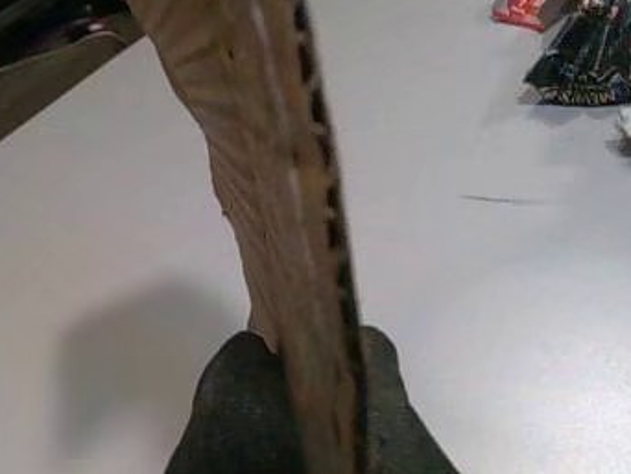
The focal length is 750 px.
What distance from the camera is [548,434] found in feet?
0.672

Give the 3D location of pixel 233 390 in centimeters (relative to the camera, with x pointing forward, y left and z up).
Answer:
(7.5, 0.8, -1.5)

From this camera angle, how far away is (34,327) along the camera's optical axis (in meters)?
0.332

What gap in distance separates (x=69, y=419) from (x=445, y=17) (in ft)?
1.077

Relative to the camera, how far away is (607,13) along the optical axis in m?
0.342

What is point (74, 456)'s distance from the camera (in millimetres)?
252

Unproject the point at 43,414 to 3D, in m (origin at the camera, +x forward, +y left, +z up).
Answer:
(0.277, 0.104, -0.067)

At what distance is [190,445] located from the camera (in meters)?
0.070

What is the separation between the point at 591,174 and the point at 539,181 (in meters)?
0.018

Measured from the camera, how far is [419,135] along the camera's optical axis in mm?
365

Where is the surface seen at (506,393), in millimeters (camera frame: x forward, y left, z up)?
(220, -53, -45)

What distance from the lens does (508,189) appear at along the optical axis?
305 mm

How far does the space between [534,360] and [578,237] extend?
2.36 inches

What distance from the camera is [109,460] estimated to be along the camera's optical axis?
0.245 m

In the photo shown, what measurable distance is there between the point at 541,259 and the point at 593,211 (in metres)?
0.029

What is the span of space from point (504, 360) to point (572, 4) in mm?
235

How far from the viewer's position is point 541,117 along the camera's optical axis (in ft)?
1.125
